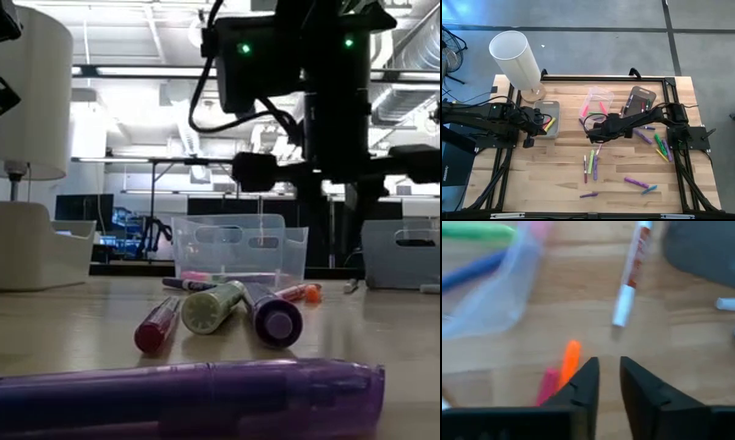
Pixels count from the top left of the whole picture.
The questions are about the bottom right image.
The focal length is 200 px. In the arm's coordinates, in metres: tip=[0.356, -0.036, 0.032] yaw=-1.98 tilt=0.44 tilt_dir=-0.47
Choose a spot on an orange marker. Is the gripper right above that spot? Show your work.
Orange marker: pixel (570, 360)
Spot straight below the gripper: (603, 358)
Error right in the picture ≈ -0.026 m
Error up in the picture ≈ -0.001 m
Picture right, in the arm's axes = (cos(yaw), sin(yaw)) = (cos(-1.98), sin(-1.98)) = (-0.398, -0.917)
Picture up, in the arm's axes = (-sin(yaw), cos(yaw)) = (0.917, -0.398)
Move = error right * picture right + error up * picture up = -0.026 * (-0.398, -0.917) + (-0.001) * (0.917, -0.398) = (0.009, 0.024) m
Goal = tip + move = (0.356, -0.036) + (0.009, 0.024) = (0.365, -0.012) m
Length of the move = sqrt(0.009^2 + 0.024^2) = 0.026 m
Lined up (within 0.02 m)? 0.026 >= 0.02, so no
